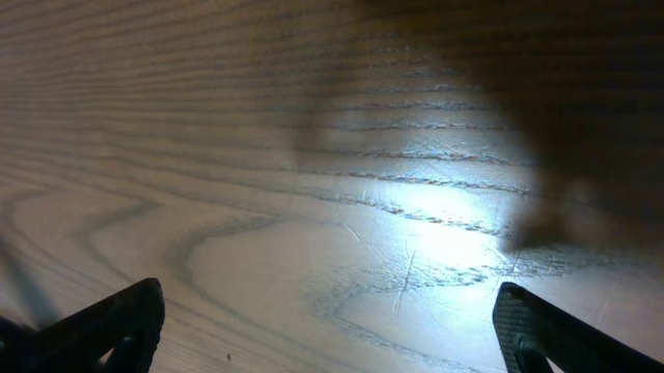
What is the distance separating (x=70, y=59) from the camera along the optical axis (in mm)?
163

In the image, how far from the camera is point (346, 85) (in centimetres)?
10.7

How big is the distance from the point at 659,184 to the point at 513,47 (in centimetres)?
4.9

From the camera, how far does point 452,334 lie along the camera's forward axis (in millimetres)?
127

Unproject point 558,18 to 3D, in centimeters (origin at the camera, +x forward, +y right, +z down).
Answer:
(7.8, 5.4, -3.9)

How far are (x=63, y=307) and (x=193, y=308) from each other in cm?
19.9

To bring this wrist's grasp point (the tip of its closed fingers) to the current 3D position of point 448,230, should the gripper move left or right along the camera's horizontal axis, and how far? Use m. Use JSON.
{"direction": "right", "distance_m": 0.040}

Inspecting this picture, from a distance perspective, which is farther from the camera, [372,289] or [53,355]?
[372,289]

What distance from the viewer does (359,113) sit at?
0.109m

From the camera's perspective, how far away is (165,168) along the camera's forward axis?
16.4 centimetres

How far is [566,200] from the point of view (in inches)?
3.63

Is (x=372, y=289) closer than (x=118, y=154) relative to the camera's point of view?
Yes

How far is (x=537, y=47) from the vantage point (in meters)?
0.082

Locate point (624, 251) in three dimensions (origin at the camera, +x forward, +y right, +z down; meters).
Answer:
(0.091, 0.080, 0.018)

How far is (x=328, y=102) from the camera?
112mm

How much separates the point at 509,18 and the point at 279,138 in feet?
0.265

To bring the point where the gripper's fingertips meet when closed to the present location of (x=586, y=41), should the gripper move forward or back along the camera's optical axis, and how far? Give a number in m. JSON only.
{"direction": "back", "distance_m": 0.017}

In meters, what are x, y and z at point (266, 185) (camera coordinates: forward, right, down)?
(0.139, -0.026, 0.000)

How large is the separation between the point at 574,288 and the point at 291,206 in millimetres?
99

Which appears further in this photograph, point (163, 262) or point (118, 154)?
point (163, 262)

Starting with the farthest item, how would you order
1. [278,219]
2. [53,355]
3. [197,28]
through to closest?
[278,219] > [197,28] > [53,355]

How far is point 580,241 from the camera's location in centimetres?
9.5

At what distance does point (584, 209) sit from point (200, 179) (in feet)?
0.474

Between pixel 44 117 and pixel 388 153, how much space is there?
20.6cm

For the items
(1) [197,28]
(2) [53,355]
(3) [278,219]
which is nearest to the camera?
(2) [53,355]

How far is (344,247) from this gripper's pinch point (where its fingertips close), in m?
0.041

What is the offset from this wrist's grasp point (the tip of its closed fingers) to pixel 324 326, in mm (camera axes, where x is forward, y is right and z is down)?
(63, -2, 32)
